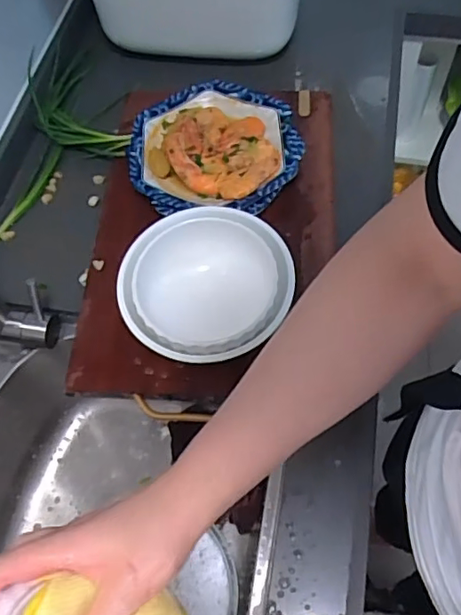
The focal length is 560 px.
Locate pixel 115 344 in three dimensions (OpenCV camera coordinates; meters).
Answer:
(-0.130, 0.041, 0.633)

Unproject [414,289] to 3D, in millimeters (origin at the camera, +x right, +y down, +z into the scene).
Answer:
(120, -12, 360)

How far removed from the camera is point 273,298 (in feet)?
1.816

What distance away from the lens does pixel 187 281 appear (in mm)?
583

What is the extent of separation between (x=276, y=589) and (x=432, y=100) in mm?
1056

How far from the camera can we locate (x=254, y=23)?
77.9 centimetres

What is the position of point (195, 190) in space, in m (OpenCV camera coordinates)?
(-0.043, -0.146, 0.686)

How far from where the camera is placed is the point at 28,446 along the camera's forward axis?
77.8 cm

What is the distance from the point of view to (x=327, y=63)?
102.3 cm

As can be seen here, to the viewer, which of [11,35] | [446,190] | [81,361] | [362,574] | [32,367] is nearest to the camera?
[446,190]

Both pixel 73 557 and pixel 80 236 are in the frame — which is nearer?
pixel 73 557

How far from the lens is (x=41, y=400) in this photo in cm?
77.0

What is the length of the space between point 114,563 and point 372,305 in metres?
0.227

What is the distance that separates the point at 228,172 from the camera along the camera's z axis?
0.693 metres

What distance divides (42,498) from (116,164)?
0.479 meters

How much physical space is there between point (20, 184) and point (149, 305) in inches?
13.59

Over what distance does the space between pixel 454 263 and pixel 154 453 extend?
0.572m

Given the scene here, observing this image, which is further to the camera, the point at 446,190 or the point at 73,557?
the point at 73,557

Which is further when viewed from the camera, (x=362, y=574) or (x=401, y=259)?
(x=362, y=574)

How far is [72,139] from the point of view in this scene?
2.537 ft

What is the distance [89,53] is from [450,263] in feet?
2.384

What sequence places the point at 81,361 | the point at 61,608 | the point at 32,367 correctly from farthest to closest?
the point at 32,367 > the point at 81,361 > the point at 61,608

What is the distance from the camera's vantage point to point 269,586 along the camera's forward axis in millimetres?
534
